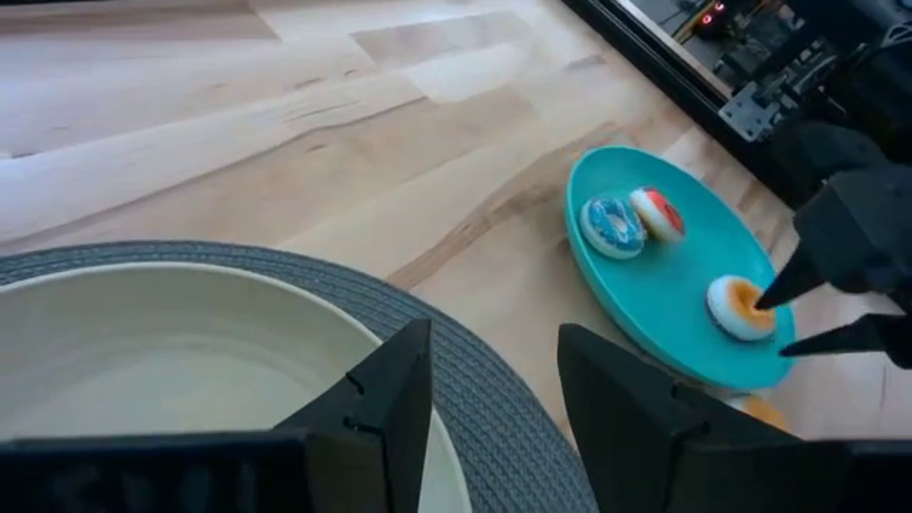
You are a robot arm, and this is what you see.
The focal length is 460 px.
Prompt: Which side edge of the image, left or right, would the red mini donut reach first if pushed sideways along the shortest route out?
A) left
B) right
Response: B

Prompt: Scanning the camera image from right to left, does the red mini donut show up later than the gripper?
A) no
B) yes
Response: A

